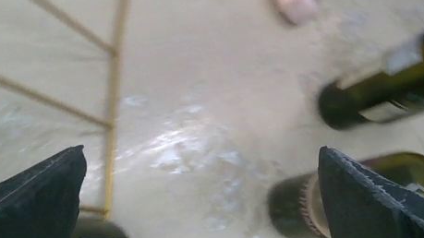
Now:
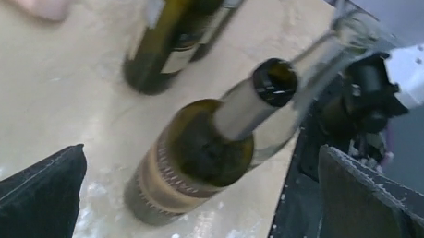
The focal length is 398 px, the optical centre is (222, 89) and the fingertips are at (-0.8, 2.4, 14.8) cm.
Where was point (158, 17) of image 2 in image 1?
[403, 68]
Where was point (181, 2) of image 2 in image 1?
out of view
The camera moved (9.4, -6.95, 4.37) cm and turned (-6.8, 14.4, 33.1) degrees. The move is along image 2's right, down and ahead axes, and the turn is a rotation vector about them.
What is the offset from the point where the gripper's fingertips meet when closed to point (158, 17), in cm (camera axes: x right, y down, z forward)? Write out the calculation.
Match in image 1: (403, 68)
Lens distortion: small
Corrected for the turn = (403, 68) rotated by (6.8, -14.4, -33.1) degrees = (250, -39)
Disparity in x = 250 - 158 = 92 px
Pixels from centre = 250 - 222 = 28 px
Depth = (focal length * move right - pixels from centre * move ahead) / disparity = (398 * 9.4 - 28 * 4.37) / 92 = (3741.2 - 122.36) / 92 = 3618.84 / 92 = 39.3 cm
Right of the camera = (x - centre x) * depth / focal length = (158 - 222) * 39.3 / 398 = -6.3 cm
Down from the camera = (y - centre y) * depth / focal length = (17 - 89) * 39.3 / 398 = -7.1 cm
Offset = (right, down, depth) - fingertips = (-6.3, -7.1, 39.3) - (-0.8, 2.4, 14.8) = (-5.5, -9.5, 24.5) cm
Would closing now pinch that exact spot? no
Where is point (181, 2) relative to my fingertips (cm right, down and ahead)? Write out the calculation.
Match in image 1: out of view, so can't triangulate
Estimated depth ≈ 37.1 cm
Right of the camera = (x - centre x) * depth / focal length = (181 - 222) * 37.1 / 398 = -3.8 cm
Down from the camera = (y - centre y) * depth / focal length = (2 - 89) * 37.1 / 398 = -8.1 cm
Offset = (right, down, depth) - fingertips = (-3.8, -8.1, 37.1) - (-0.8, 2.4, 14.8) = (-3.0, -10.5, 22.3) cm
Would closing now pinch that exact spot? no
